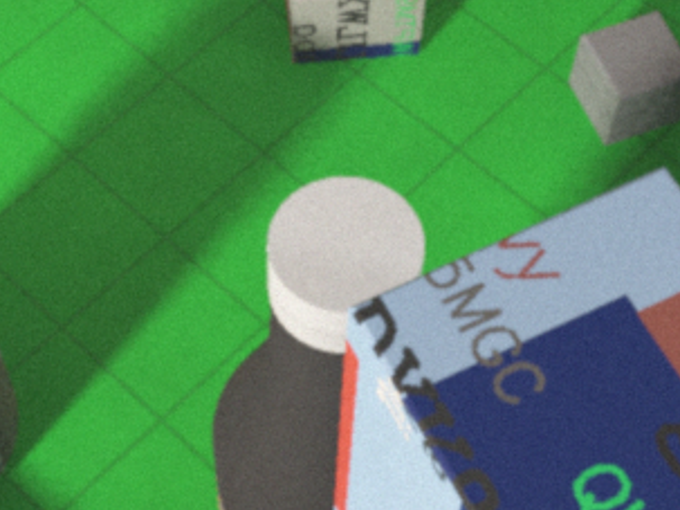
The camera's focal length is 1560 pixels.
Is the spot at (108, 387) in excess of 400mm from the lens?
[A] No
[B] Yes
[B] Yes
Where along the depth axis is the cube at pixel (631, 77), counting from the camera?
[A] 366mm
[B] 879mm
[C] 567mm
[C] 567mm
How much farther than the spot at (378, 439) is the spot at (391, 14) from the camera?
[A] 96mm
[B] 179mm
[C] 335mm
[C] 335mm
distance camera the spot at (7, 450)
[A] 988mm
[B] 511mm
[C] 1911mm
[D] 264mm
[B] 511mm
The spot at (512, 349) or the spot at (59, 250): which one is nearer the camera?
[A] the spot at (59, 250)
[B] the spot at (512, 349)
[B] the spot at (512, 349)
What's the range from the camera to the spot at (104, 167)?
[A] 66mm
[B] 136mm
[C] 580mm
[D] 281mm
[C] 580mm
